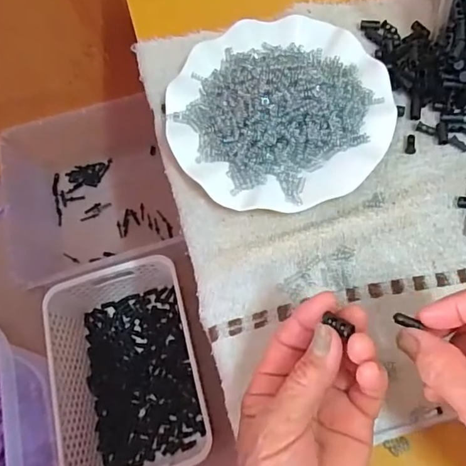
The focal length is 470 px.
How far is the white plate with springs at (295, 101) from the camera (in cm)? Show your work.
Edges: (164, 113), (397, 113)
Actual span ≈ 19.1 cm
Span in the image = 397 − 164 = 233 px
Distance from the camera = focal length × actual span / span in the image = 470 × 19.1 / 233 = 38.5 cm
